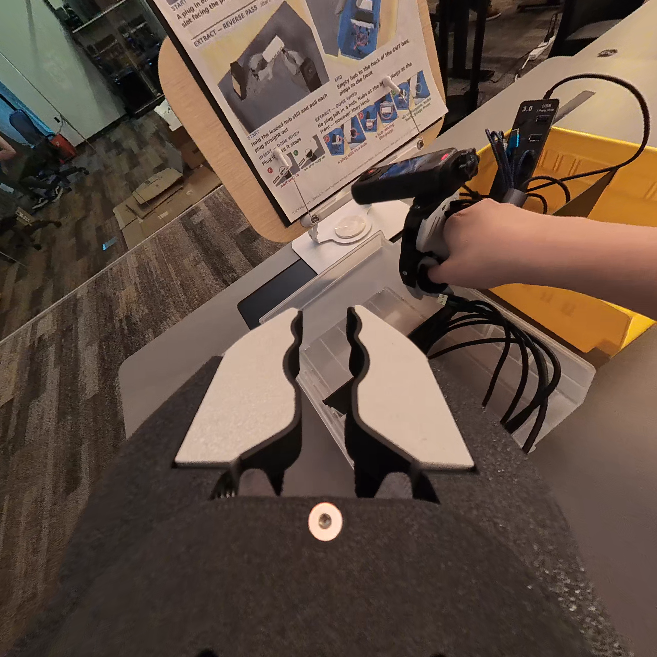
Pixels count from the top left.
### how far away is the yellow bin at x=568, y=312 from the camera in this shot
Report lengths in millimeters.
300 mm

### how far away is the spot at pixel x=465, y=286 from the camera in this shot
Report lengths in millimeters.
253 mm

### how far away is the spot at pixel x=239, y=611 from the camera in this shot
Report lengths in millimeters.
40 mm

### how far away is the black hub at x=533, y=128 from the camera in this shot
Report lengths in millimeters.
382 mm

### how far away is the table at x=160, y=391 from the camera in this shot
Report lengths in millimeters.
497 mm

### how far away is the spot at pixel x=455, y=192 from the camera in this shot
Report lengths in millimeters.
273 mm

